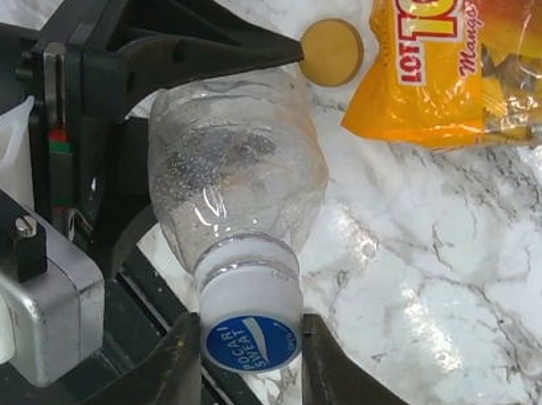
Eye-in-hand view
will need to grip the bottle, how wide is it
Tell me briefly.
5.7 cm, roughly.
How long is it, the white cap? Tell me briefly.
Approximately 4.0 cm.
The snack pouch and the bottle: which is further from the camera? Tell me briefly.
I think the snack pouch.
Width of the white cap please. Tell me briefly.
Something like 2.7 cm.
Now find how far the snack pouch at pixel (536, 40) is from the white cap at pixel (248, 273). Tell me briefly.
My estimate is 19.4 cm.
